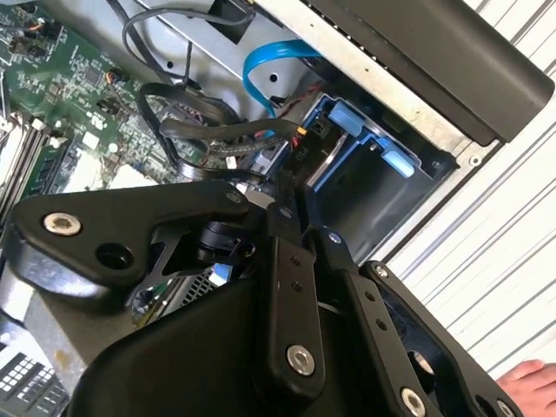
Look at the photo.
How much further away from here is the point at (526, 168) than the black connector at (307, 143)? I need it in cm. -> 14.7 centimetres
Report the depth value at the point at (48, 109). I need it in cm. -> 30.8 centimetres
What's the camera depth reading for the point at (248, 288)? I need it in cm. -> 8.7 centimetres
Which sits in front relative to the camera, the point at (248, 16) or the point at (340, 54)? -> The point at (340, 54)
